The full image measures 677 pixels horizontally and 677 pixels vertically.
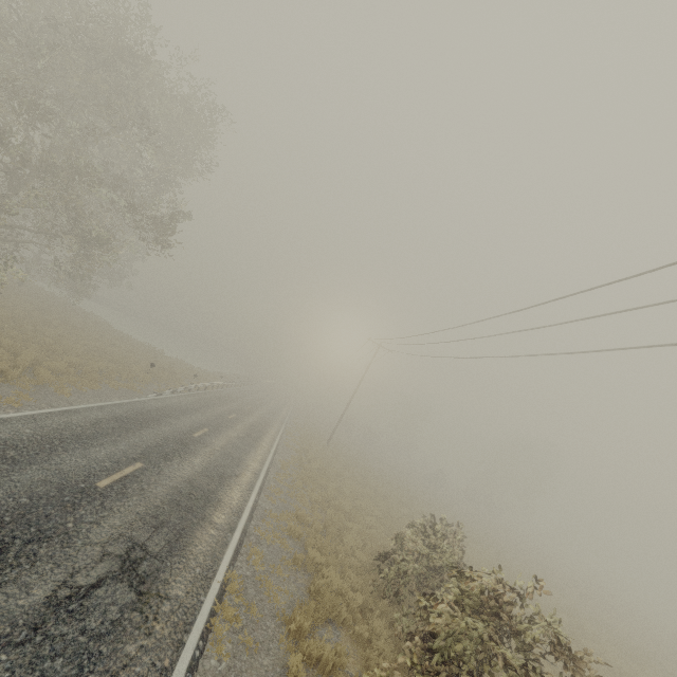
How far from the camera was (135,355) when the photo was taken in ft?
90.3

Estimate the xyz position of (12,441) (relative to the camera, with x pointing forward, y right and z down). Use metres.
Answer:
(8.35, -8.05, 2.54)

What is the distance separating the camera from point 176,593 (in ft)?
21.3

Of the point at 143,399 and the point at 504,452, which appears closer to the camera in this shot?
the point at 143,399

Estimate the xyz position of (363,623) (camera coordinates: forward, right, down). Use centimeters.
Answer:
(898, 66, 756)

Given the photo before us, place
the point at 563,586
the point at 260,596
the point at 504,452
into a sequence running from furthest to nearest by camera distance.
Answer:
the point at 504,452 > the point at 563,586 > the point at 260,596

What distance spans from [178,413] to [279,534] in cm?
963

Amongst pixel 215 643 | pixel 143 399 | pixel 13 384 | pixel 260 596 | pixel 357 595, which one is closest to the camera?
pixel 215 643

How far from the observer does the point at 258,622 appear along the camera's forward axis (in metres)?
7.19

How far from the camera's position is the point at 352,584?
10641 mm

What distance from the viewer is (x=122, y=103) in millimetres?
15469

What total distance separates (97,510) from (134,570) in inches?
73.4

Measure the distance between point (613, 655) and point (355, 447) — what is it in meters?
31.4

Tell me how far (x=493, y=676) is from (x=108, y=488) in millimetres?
9368

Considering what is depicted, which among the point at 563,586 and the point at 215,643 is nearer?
the point at 215,643

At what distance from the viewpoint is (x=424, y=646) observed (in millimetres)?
7207

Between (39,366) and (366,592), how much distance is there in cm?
1485

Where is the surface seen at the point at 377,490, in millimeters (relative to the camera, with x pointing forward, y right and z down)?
(26141, 2982, 11722)

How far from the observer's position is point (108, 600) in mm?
5598

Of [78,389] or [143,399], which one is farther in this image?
[143,399]
